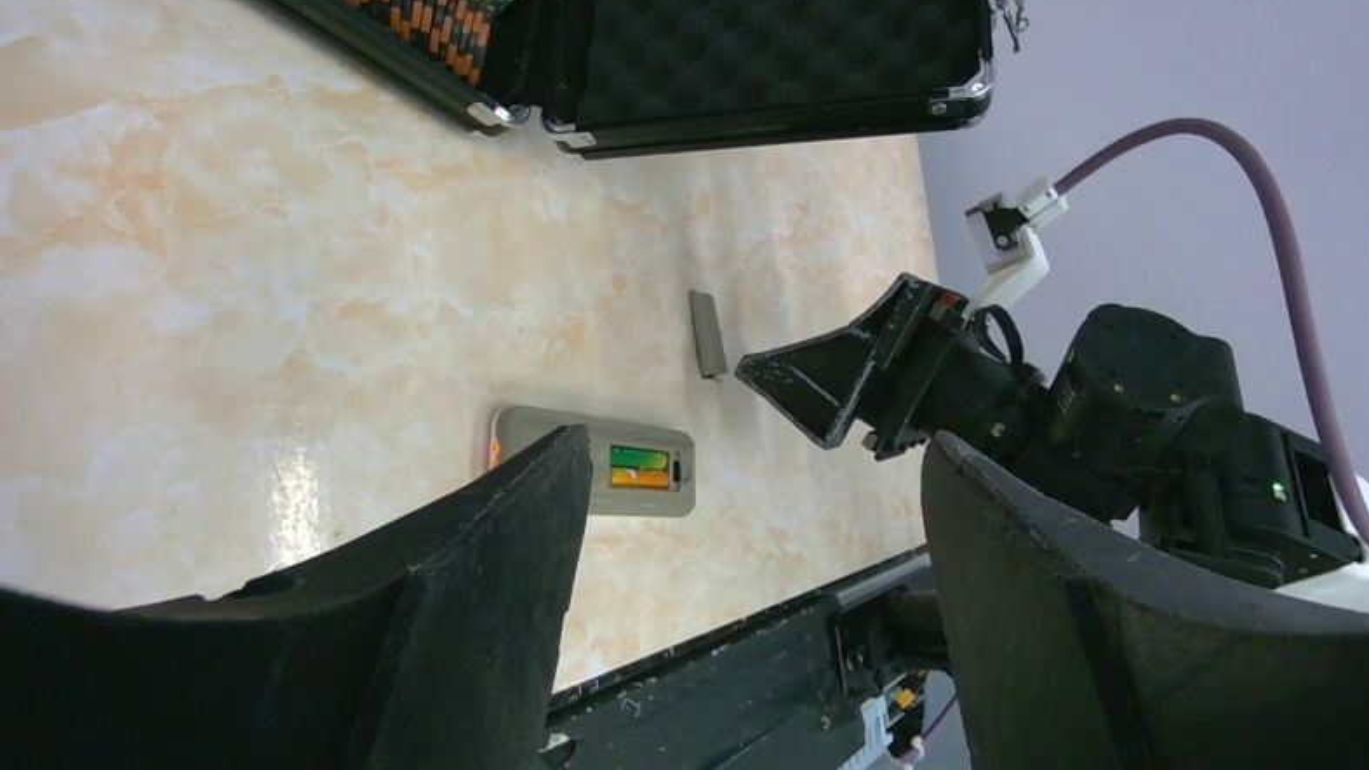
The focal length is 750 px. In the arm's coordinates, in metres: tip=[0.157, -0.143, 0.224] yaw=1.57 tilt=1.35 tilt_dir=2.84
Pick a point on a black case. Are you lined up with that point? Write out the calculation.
Black case: at (684, 40)
Going straight down, the gripper lands at: (273, 520)
Error right in the picture ≈ 0.105 m
Error up in the picture ≈ 0.238 m
Picture right, in the arm's axes = (cos(yaw), sin(yaw)) = (cos(1.57), sin(1.57)) = (0.001, 1.000)
Picture up, in the arm's axes = (-sin(yaw), cos(yaw)) = (-1.000, 0.001)
Move = error right · picture right + error up · picture up = 0.105 · (0.001, 1.000) + 0.238 · (-1.000, 0.001) = (-0.238, 0.105) m
New position = tip + move = (0.157, -0.143) + (-0.238, 0.105) = (-0.081, -0.038) m
Distance to move = √((-0.238)² + 0.105²) = 0.260 m
Lined up (within 0.02 m)? 0.260 ≥ 0.02, so no
